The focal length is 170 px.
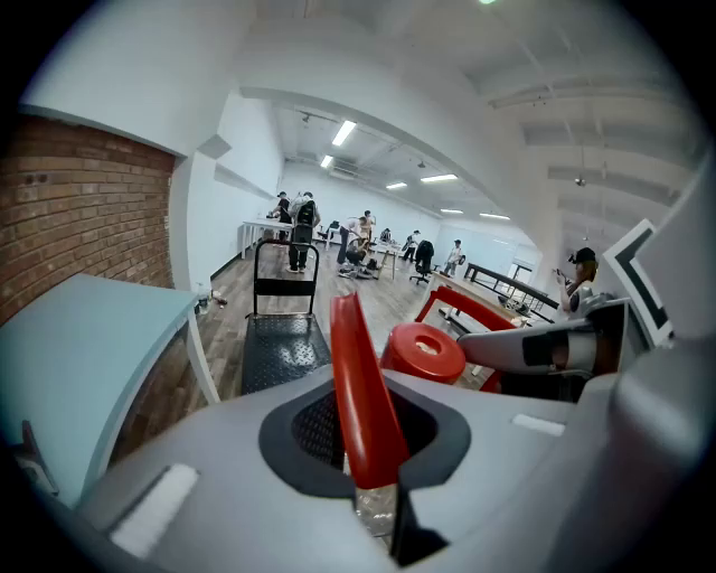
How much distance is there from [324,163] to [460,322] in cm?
557.3

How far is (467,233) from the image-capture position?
524.6 centimetres

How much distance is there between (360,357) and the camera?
83 millimetres

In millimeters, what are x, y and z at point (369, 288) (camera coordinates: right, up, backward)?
(234, -52, -3109)

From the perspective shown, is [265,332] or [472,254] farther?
[472,254]

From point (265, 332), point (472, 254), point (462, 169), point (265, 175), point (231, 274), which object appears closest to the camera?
point (265, 332)

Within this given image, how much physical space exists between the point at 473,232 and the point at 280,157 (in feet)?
22.46

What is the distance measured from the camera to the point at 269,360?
94.3 cm

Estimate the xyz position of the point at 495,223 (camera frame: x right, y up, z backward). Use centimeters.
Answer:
(477.7, 215.7, -467.6)

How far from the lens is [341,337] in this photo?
0.303ft

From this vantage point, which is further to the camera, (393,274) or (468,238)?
(468,238)

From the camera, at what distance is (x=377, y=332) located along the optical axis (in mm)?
1822

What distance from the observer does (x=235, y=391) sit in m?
0.80

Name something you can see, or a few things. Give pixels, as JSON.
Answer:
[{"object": "red cap", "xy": [423, 351]}]

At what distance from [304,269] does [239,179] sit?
1.92 m

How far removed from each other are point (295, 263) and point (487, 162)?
3189 millimetres

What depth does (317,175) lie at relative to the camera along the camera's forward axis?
5.27 m

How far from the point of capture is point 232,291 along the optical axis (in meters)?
1.78
